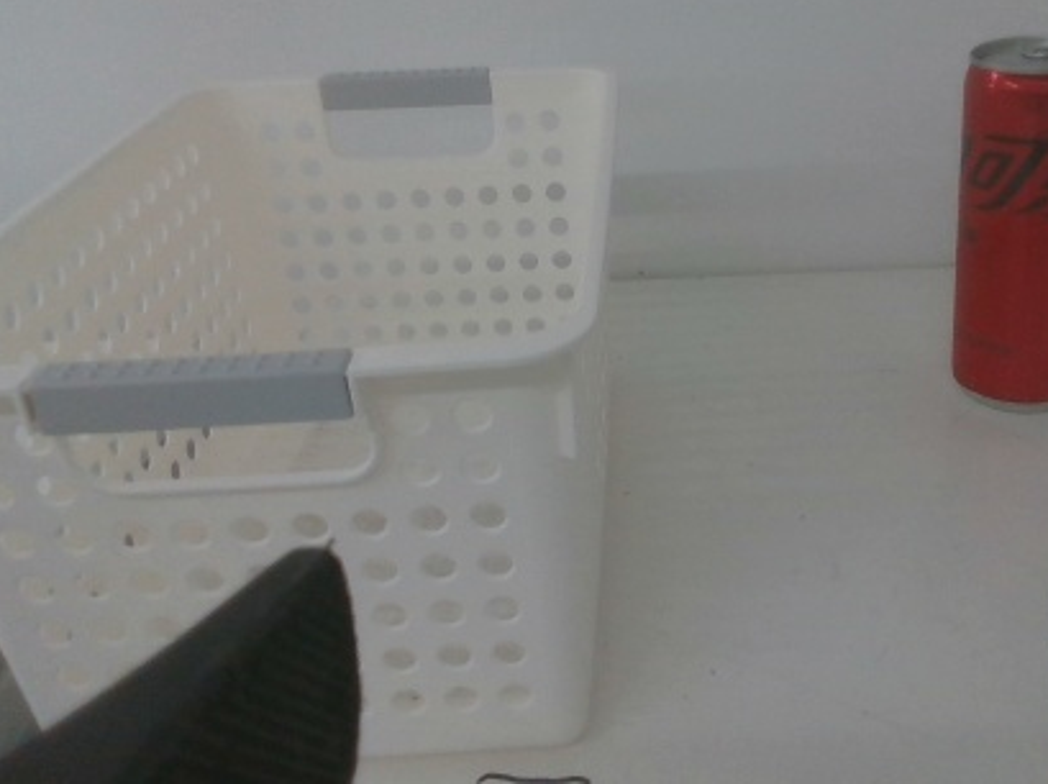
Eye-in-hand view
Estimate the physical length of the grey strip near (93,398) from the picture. 0.070 m
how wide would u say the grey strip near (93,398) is 0.015 m
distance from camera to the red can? 0.421 m
